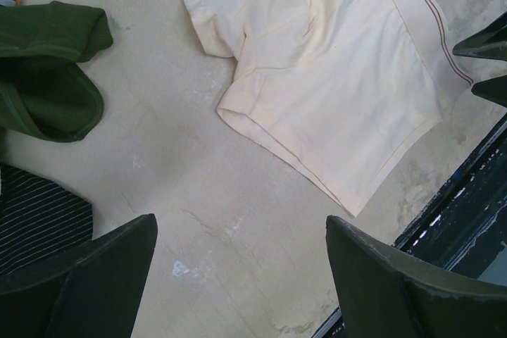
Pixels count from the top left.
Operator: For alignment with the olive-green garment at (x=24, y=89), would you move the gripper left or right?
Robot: Left.
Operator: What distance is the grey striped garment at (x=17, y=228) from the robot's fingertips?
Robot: 22.2 cm.
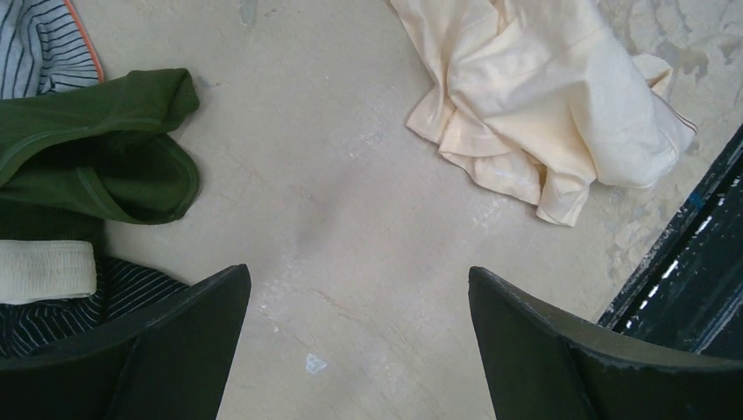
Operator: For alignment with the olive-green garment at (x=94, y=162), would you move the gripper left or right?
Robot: Left.
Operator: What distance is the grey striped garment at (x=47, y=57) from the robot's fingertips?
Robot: 28.4 cm.
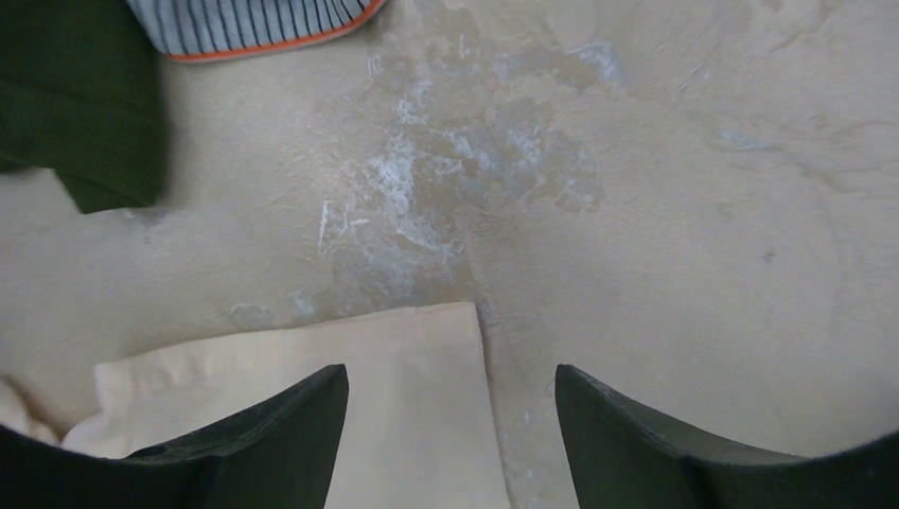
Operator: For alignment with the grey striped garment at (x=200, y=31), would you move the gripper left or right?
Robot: Left.
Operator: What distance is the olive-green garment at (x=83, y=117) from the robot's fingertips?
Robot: 16.1 cm.
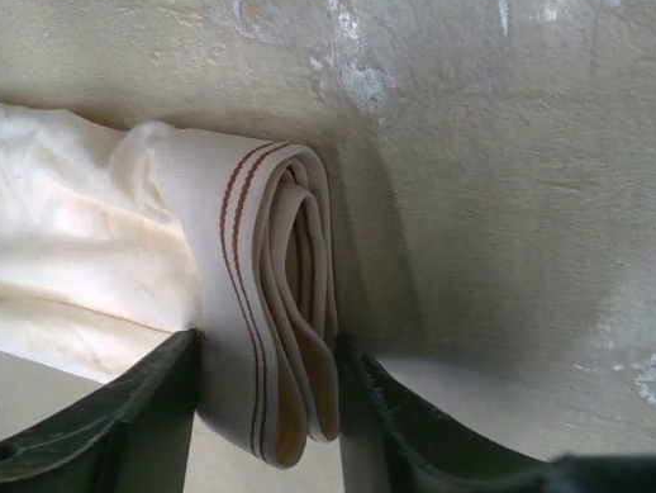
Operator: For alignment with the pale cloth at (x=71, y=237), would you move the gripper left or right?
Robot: Left.
